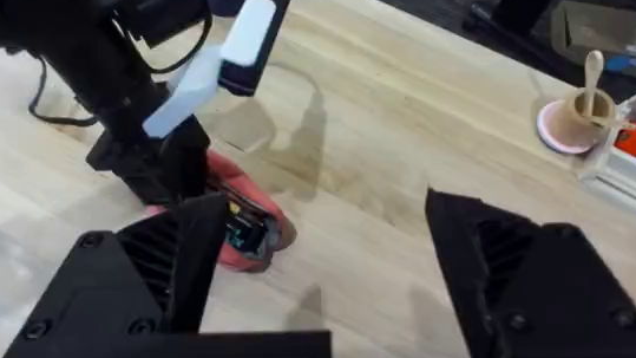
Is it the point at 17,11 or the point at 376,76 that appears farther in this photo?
the point at 376,76

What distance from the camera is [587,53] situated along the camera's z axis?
5.125 feet

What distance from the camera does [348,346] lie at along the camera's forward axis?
1.632 feet

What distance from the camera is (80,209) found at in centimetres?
54.0

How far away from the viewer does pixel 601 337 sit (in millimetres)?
102

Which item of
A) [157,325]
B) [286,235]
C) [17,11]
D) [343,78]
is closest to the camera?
[157,325]

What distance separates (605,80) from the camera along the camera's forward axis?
163.6cm

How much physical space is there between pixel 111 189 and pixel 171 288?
0.48 meters

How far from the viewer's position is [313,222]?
1.785 feet

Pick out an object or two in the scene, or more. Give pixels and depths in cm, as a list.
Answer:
- bag (262, 230): 48.8 cm

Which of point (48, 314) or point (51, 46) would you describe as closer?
point (48, 314)

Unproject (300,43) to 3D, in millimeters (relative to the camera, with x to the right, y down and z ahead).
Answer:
(-26, -200, 632)

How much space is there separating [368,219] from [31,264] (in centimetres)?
40.7

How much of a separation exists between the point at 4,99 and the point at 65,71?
0.36 metres

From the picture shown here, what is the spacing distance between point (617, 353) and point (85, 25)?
0.34 meters

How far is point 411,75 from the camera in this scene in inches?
24.44

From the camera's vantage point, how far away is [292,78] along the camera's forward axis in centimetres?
61.2

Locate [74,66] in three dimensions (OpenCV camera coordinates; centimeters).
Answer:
(-17.6, -8.1, 31.4)
